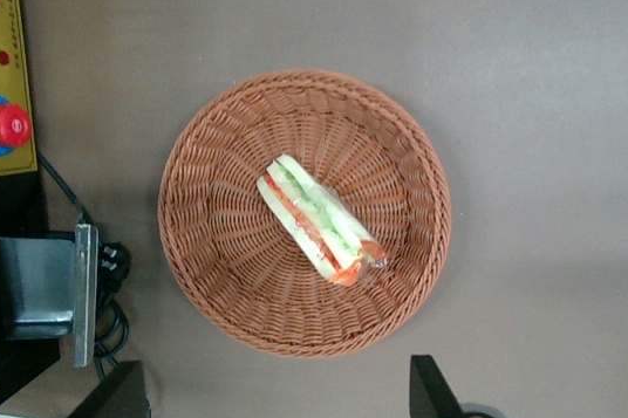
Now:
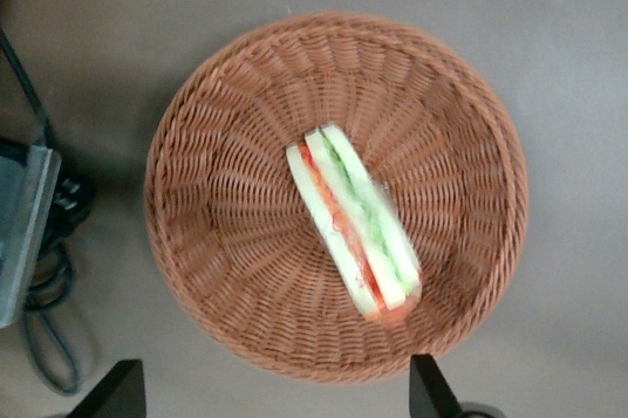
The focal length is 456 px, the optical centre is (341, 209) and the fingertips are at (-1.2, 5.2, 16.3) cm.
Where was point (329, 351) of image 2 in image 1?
[333, 329]
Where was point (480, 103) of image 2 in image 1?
[382, 108]
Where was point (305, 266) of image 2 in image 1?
[297, 267]
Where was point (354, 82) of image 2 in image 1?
[293, 118]
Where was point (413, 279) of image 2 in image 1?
[356, 244]
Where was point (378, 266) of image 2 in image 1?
[331, 242]
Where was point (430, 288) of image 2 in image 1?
[399, 260]
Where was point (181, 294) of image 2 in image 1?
[206, 310]
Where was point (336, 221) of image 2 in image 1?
[298, 221]
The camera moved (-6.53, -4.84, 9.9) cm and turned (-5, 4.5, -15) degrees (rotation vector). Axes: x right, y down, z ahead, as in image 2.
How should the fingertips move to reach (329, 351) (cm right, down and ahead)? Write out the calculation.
Same point in image 1: (333, 329)
Lens distortion: small
Without the rotation = (333, 329) rotated by (5, -4.5, 15) degrees = (273, 278)
Disparity in y = 278 - 351 = -73 px
Pixels from centre = 278 - 209 = 69 px
Depth = (focal length · move down - pixels from centre · move ahead) / disparity = (456 · (-4.84) - 69 · 9.9) / (-73) = (-2207.04 - 683.1) / (-73) = -2890.14 / (-73) = 39.6 cm
Right of the camera = (x - centre x) · depth / focal length = (329 - 341) · 39.6 / 456 = -1.0 cm
Down from the camera = (y - centre y) · depth / focal length = (351 - 209) · 39.6 / 456 = 12.3 cm
From the fingertips = (right, down, depth) - fingertips = (-1.0, 12.3, 39.6) - (-1.2, 5.2, 16.3) = (0.2, 7.1, 23.3) cm
Between the fingers? no
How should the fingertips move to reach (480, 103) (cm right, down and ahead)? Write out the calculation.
Same point in image 1: (382, 108)
Lens distortion: small
Without the rotation = (382, 108) rotated by (5, -4.5, 15) degrees = (377, 76)
Disparity in x = 377 - 480 = -103 px
Pixels from centre = 377 - 341 = 36 px
Depth = (focal length · move right - pixels from centre · move ahead) / disparity = (456 · (-6.53) - 36 · 9.9) / (-103) = (-2977.68 - 356.4) / (-103) = -3334.08 / (-103) = 32.4 cm
Right of the camera = (x - centre x) · depth / focal length = (480 - 341) · 32.4 / 456 = 9.9 cm
Down from the camera = (y - centre y) · depth / focal length = (103 - 209) · 32.4 / 456 = -7.5 cm
From the fingertips = (right, down, depth) - fingertips = (9.9, -7.5, 32.4) - (-1.2, 5.2, 16.3) = (11.1, -12.7, 16.1) cm
Between the fingers? no
